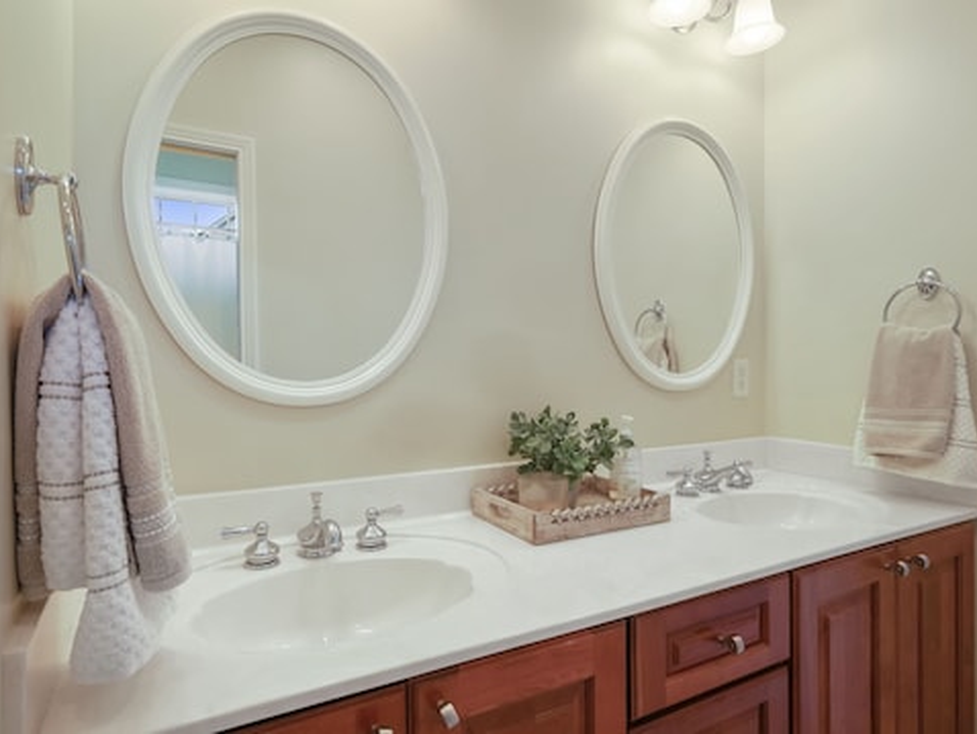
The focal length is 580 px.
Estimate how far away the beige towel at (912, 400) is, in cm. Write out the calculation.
Edge pixels: (924, 328), (900, 460)
True span ~ 32.7 cm
Apparent span = sqrt((924 - 900)**2 + (460 - 328)**2) = 134 px
Distance from the camera = focal length * true span / apparent span = 580 * 32.7 / 134 = 141.5 cm
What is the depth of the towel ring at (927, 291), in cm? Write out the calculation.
Edge pixels: (882, 308), (963, 307)
True span ~ 20.3 cm
Apparent span = sqrt((963 - 882)**2 + (308 - 307)**2) = 81 px
Distance from the camera = focal length * true span / apparent span = 580 * 20.3 / 81 = 145.4 cm
